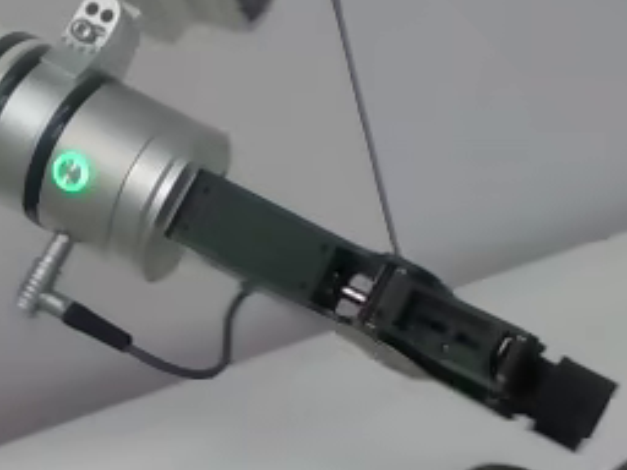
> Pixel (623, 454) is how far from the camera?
63.0 centimeters
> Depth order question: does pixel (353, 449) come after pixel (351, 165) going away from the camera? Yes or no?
No
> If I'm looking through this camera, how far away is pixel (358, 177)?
85.6 centimeters
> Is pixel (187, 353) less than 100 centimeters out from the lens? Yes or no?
Yes
